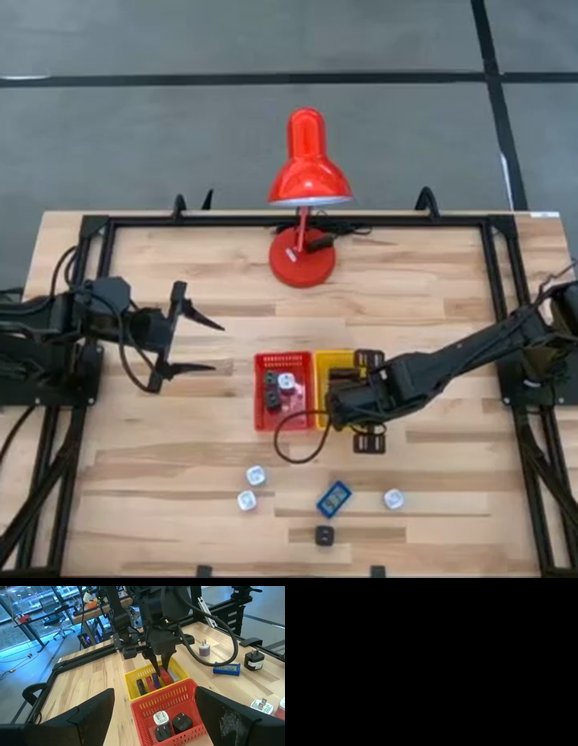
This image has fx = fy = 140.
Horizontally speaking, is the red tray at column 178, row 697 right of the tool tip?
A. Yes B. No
A
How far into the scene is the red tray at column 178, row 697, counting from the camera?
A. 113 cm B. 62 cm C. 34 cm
C
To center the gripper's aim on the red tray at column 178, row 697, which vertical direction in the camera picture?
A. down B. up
A
